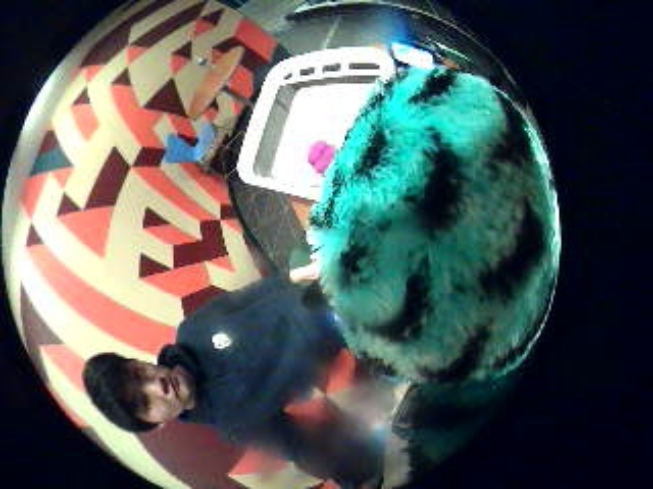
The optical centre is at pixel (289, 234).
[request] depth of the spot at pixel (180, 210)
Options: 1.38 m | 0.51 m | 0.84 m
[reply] 1.38 m
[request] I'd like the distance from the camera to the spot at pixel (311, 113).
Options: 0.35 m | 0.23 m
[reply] 0.35 m
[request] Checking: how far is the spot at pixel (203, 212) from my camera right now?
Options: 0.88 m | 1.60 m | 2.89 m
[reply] 1.60 m
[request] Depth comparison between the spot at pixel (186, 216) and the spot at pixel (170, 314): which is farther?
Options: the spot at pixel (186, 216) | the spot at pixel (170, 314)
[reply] the spot at pixel (186, 216)
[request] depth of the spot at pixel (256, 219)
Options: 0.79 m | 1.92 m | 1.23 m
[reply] 1.92 m
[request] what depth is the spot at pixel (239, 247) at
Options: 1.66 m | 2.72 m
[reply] 1.66 m
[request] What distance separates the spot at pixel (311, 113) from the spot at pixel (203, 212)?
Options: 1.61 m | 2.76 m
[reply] 1.61 m
